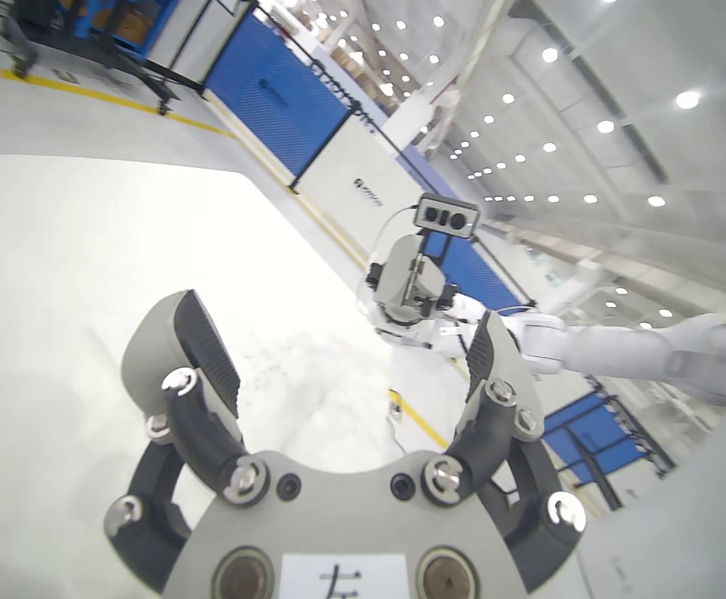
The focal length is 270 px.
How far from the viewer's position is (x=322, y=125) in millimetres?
2856

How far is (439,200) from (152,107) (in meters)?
2.815

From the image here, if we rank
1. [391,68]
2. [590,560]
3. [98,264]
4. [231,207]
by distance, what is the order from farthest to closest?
[391,68], [231,207], [590,560], [98,264]

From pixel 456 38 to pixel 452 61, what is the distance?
38.3 cm

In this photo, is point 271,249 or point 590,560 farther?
point 271,249

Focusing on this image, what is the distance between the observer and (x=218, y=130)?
8.960 ft

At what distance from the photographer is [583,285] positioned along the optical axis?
17.113 ft

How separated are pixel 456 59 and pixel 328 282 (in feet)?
22.239

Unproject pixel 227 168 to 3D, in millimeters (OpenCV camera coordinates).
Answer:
(-1120, -1181, 2365)

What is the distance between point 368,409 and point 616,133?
243.58 inches

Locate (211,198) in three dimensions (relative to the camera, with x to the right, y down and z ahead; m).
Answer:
(-0.265, -0.193, 0.501)

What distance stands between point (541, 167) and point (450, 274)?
4.697 meters

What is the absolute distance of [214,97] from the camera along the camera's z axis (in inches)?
113.49

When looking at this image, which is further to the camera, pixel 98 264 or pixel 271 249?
pixel 271 249

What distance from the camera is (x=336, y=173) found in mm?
3034

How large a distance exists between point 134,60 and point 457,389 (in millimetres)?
4321

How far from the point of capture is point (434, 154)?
22.456 ft

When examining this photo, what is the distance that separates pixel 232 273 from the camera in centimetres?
41.8

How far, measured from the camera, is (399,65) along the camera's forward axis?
6.027 meters

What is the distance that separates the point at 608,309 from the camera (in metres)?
5.521

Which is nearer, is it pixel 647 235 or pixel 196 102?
pixel 196 102

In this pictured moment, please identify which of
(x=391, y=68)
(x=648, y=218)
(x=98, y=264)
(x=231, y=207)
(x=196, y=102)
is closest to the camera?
(x=98, y=264)

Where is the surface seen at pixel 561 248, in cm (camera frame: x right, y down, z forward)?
(468.3, -119.0, 592.2)
